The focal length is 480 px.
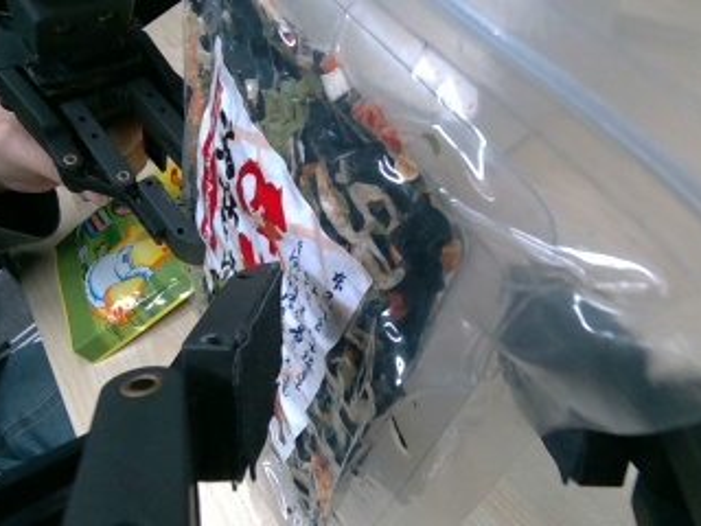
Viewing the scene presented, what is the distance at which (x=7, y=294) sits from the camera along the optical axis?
4.717 feet

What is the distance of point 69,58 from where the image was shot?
0.21m

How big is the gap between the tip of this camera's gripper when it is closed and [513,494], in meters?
0.13

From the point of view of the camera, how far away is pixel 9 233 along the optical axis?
305 mm

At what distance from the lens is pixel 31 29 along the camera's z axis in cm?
19.5

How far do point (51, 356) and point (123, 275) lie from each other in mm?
79

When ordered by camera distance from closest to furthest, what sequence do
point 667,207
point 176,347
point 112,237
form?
point 667,207 < point 176,347 < point 112,237

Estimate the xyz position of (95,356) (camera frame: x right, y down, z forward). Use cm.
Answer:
(-16.5, 6.0, 30.4)

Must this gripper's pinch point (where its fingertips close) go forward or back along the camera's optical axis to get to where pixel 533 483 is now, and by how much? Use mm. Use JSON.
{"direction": "forward", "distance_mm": 81}

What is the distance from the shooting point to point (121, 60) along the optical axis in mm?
224

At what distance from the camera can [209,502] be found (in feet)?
0.75

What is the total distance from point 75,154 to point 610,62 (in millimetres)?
323

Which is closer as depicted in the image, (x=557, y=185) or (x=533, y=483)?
(x=533, y=483)

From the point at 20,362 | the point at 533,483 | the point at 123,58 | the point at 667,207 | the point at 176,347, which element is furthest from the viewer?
the point at 20,362

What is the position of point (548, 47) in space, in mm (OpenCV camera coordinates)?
(138, -150, 330)

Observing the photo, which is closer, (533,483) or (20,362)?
(533,483)

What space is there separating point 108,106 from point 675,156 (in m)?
0.30

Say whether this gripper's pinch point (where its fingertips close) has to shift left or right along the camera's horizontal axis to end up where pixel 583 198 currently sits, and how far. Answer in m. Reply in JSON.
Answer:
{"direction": "right", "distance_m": 0.125}

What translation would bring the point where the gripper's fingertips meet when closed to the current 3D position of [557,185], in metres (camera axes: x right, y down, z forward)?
(0.113, -0.052, 0.167)

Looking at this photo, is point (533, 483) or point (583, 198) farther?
point (583, 198)

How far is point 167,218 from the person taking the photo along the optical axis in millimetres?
207

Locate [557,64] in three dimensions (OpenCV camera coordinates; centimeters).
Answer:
(13.9, -13.3, 32.0)

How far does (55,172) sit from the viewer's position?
23.0 centimetres

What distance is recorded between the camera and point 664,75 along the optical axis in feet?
0.97

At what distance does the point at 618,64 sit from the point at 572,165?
3.54 inches

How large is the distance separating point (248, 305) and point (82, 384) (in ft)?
0.90

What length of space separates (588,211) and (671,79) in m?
0.11
